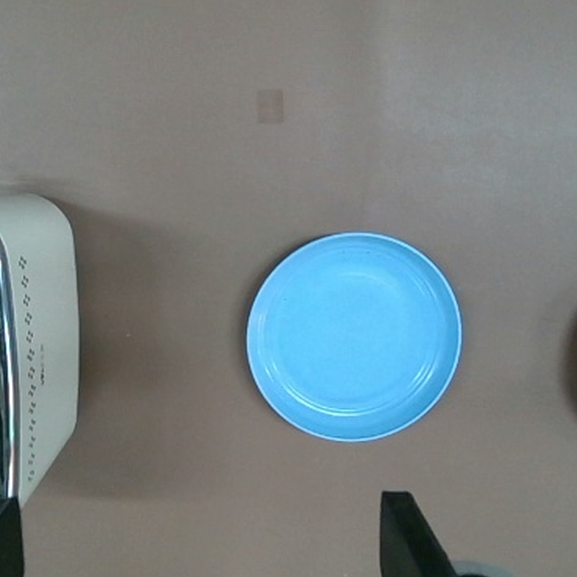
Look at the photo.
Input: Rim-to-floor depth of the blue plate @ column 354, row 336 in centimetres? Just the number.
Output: 1.4
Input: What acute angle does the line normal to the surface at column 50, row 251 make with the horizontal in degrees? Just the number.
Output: 0
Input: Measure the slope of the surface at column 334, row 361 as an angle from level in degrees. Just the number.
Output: 1
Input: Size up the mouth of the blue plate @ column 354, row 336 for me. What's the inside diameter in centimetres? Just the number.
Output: 18.5
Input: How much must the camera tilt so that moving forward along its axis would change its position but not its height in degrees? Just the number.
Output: 79
